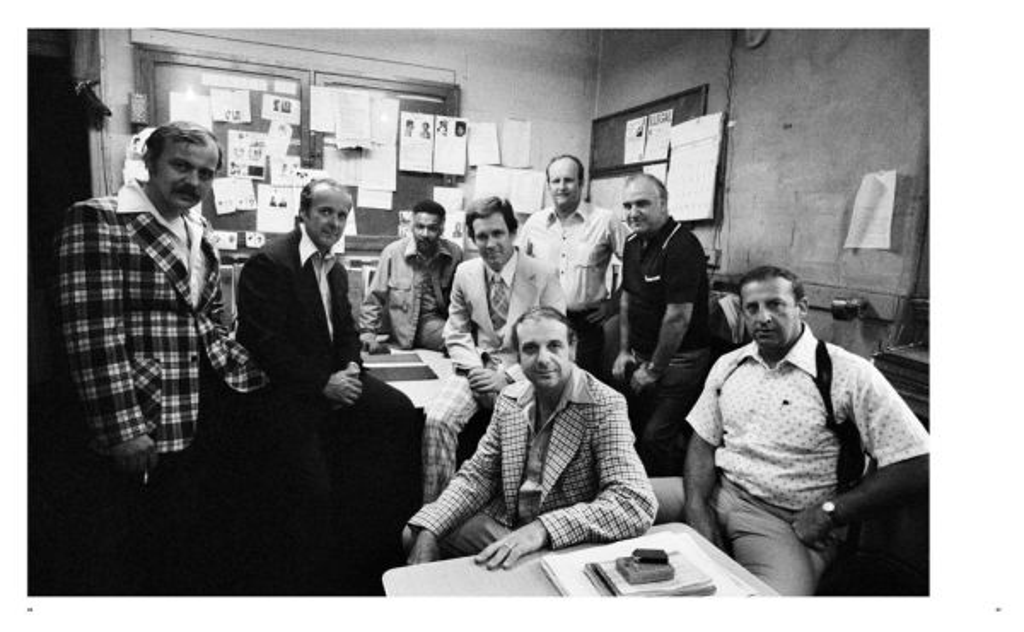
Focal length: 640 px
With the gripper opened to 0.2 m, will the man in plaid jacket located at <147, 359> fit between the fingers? no
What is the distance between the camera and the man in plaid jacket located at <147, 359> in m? around 1.72 m
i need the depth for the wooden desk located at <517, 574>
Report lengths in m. around 1.40 m
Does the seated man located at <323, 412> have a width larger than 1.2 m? no
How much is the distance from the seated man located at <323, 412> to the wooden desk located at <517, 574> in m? around 1.07 m
